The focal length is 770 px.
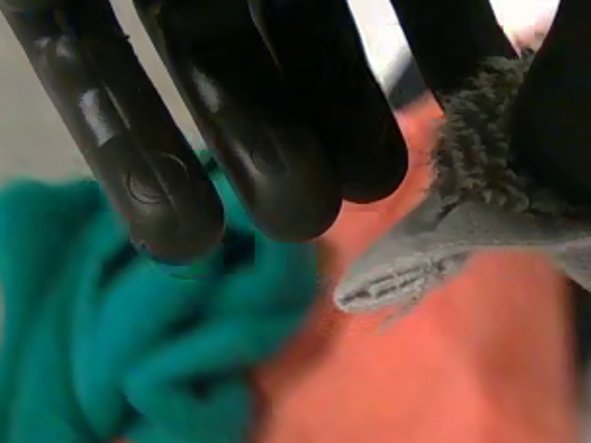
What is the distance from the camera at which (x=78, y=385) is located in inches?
12.80

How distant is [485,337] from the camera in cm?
26.2

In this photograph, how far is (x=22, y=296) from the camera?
36.1 cm

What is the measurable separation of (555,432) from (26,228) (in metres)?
0.267

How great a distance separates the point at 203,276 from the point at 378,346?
0.077 metres

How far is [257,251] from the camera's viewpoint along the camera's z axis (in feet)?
1.004

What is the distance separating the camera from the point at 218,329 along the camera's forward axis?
307 millimetres

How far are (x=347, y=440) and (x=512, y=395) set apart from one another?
8.0 cm

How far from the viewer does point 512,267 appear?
0.263 metres

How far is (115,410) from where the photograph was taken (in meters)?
0.313

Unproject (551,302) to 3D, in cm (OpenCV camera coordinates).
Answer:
(8.2, 2.6, 23.7)

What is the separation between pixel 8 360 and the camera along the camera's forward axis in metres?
0.347

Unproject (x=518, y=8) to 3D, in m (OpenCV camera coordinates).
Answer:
(0.109, -0.104, 0.366)

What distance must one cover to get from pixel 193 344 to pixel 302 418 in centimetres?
5.5

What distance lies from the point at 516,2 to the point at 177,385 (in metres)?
0.241

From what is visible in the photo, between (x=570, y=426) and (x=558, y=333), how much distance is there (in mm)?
29

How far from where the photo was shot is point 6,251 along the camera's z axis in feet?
1.214

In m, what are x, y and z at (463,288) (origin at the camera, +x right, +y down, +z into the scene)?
(0.066, 0.026, 0.293)
